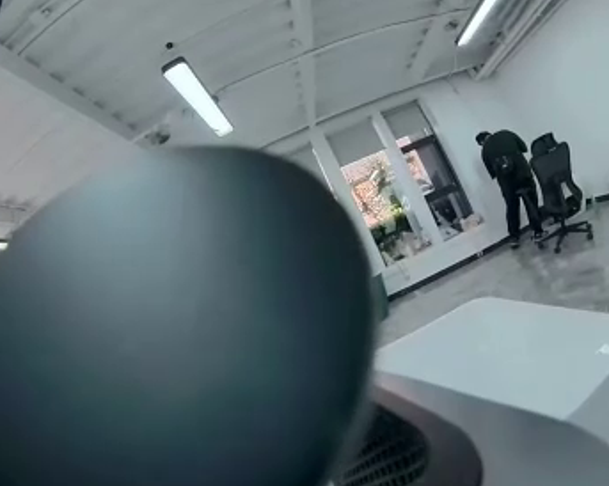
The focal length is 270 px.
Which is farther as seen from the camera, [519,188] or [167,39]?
[519,188]

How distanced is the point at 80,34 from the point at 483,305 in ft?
8.846

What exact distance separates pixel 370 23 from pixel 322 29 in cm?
54.2

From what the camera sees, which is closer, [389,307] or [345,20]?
[345,20]

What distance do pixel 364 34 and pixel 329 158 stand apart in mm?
1772

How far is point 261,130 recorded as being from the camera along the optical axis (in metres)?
3.351

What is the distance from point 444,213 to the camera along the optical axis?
3.691 metres

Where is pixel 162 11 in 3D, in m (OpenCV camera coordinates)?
(-0.912, -1.512, 1.258)

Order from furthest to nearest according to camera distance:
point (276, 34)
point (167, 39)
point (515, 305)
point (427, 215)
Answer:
point (427, 215), point (276, 34), point (167, 39), point (515, 305)

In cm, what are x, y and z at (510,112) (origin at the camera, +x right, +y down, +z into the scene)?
(325.4, -201.3, 335.1)

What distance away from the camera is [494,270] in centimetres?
273.1

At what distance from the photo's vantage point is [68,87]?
1.381m

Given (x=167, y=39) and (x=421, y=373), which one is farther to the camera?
(x=167, y=39)

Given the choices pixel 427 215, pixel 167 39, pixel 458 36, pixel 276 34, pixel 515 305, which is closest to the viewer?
pixel 515 305

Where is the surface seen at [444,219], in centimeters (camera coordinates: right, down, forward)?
(206.2, -34.2, 368.1)

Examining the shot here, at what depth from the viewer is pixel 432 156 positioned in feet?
12.218

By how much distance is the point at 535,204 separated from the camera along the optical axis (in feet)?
8.395

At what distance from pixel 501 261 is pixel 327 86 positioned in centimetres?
303.1

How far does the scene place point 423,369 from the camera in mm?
954

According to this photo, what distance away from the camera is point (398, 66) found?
312.9 cm

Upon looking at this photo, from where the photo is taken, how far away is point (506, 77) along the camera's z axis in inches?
120.74

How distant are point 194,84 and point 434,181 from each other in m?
3.413

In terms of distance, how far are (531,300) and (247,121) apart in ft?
11.270
